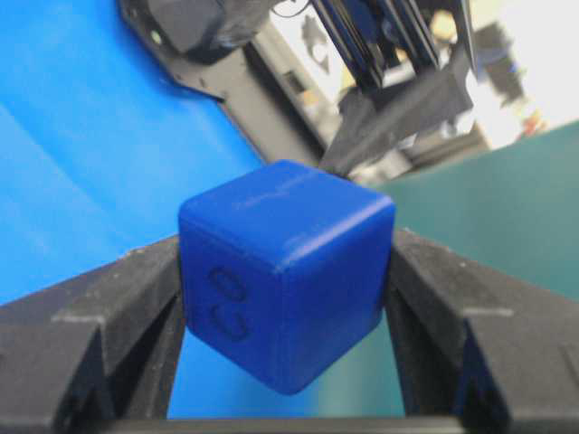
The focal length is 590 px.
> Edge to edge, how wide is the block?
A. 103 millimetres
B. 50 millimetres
B
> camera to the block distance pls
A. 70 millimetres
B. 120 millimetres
B
